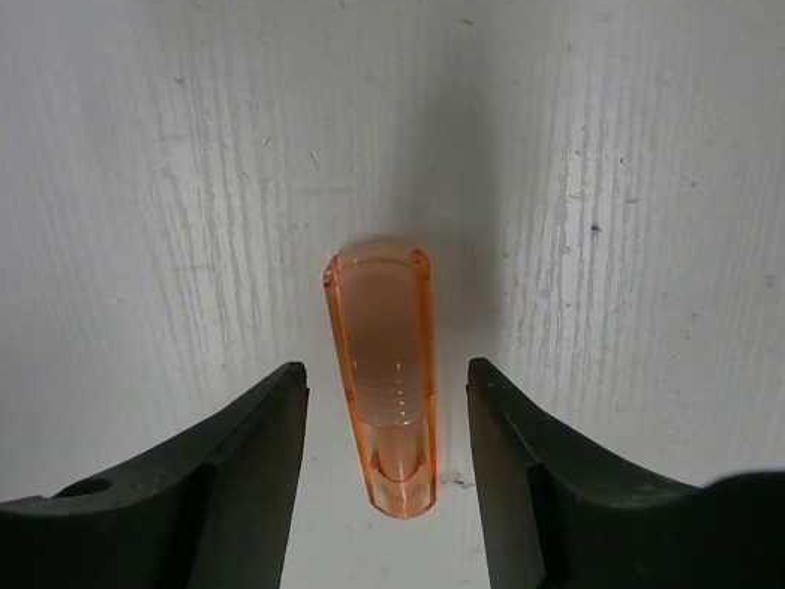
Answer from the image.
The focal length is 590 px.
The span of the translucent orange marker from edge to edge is 2.4 cm.
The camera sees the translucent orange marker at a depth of 14.6 cm.
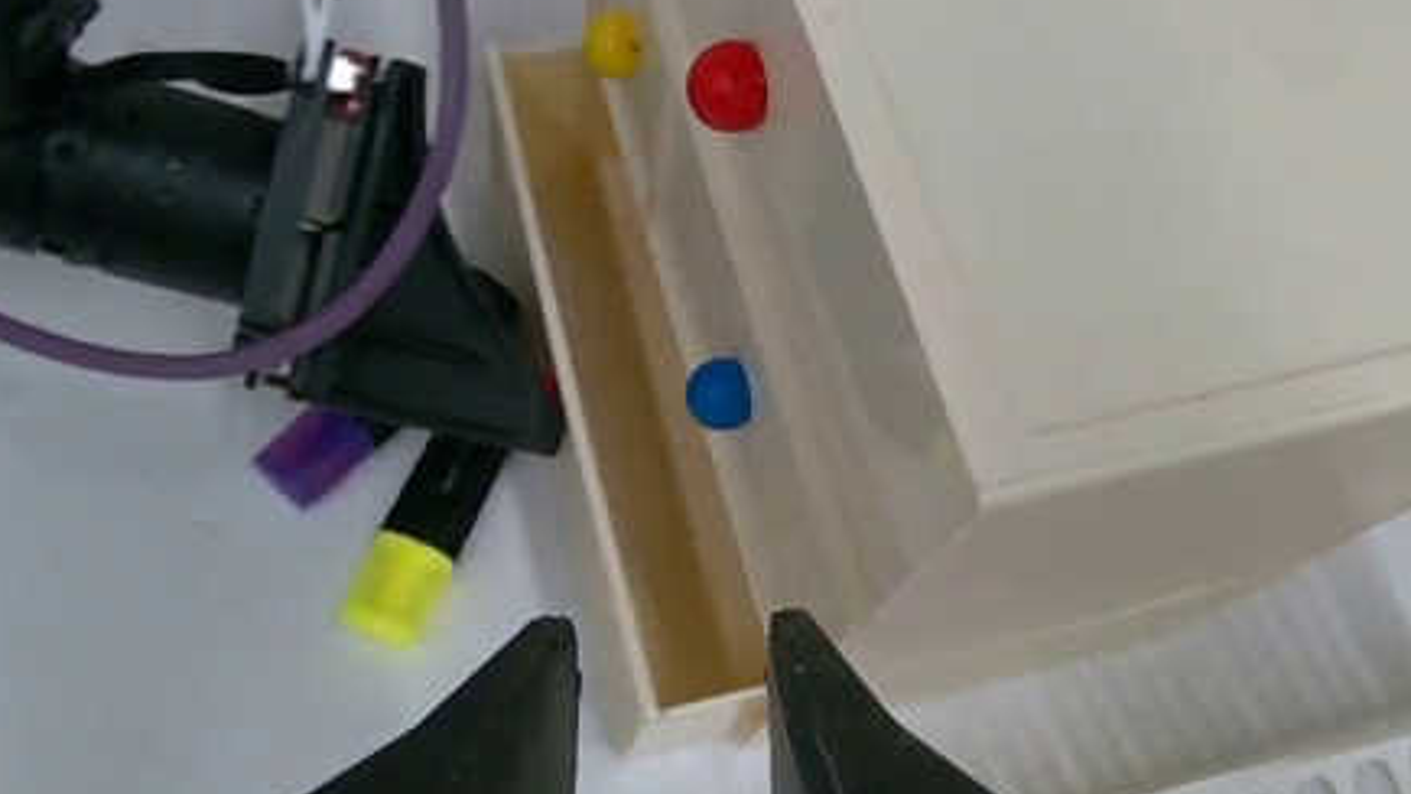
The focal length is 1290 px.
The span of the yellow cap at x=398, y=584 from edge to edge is 2.7 cm.
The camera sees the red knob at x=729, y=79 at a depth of 26.3 cm.
